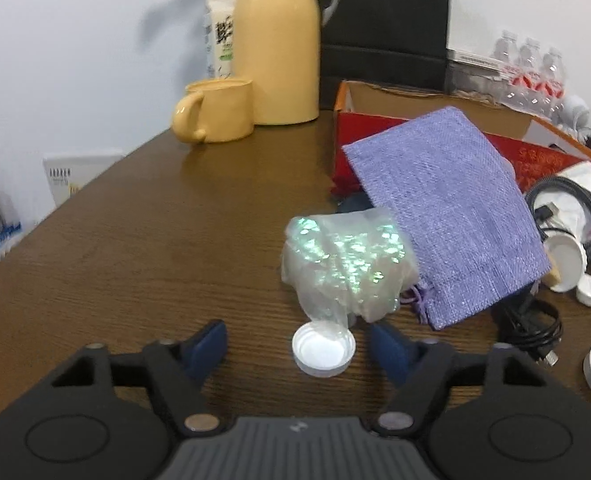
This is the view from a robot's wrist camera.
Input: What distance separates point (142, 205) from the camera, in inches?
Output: Estimated at 11.2 in.
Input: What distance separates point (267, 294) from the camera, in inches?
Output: Estimated at 7.6 in.
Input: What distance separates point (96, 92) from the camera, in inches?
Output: Estimated at 29.8 in.
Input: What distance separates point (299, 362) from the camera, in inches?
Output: Estimated at 5.8 in.
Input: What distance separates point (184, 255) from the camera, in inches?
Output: Estimated at 8.8 in.
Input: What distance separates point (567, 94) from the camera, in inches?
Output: Estimated at 20.4 in.
